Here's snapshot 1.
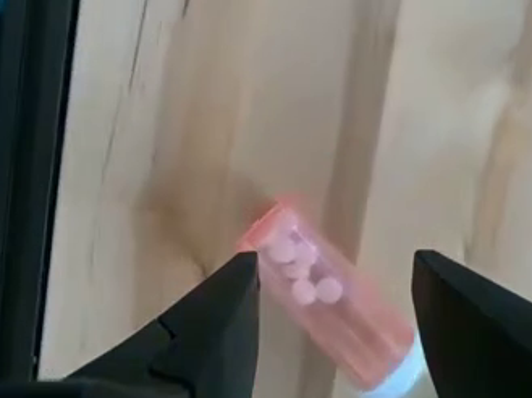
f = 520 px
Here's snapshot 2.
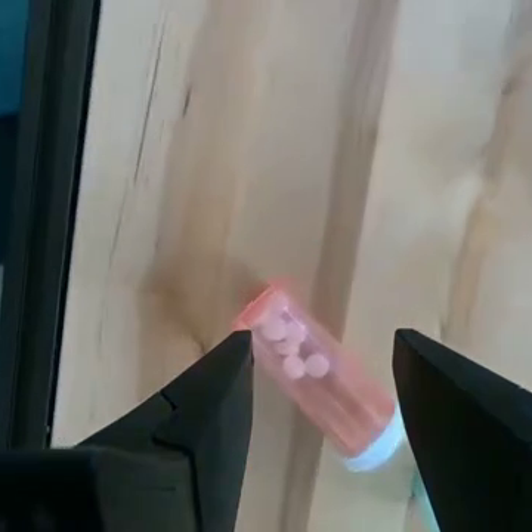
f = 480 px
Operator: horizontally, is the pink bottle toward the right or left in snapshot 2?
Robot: right
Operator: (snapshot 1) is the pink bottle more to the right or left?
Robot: right
